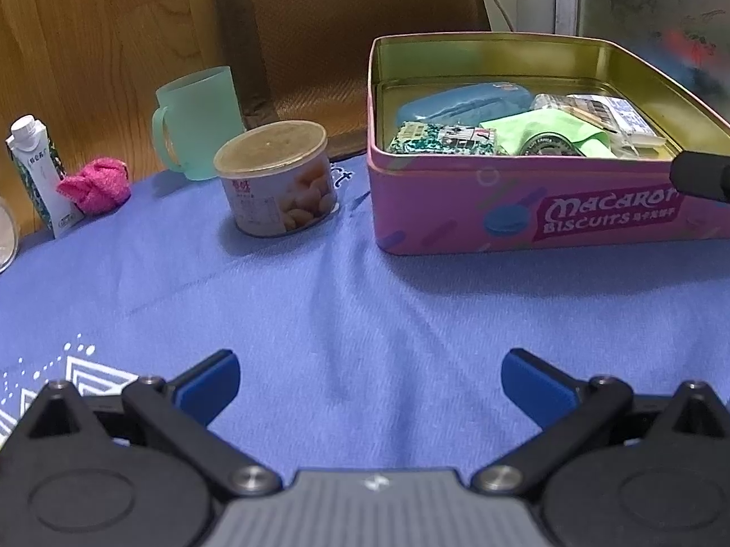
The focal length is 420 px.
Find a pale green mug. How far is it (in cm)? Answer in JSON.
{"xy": [195, 123], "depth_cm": 36.2}
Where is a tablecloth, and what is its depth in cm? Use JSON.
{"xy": [366, 308], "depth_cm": 23.2}
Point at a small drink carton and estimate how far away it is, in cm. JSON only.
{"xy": [37, 176], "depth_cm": 32.0}
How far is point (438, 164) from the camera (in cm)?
22.1
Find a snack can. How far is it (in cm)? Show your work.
Location: (276, 185)
Edge pixels: (227, 197), (329, 161)
Size in pixels = √((329 − 227)² + (197 − 161)²) = 108 px
True size ≈ 7.7 cm
Distance from the camera = focal length × true size / size in pixels = 420 × 7.7 / 108 = 29.9 cm
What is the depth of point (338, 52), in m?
0.48
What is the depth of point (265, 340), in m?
0.23
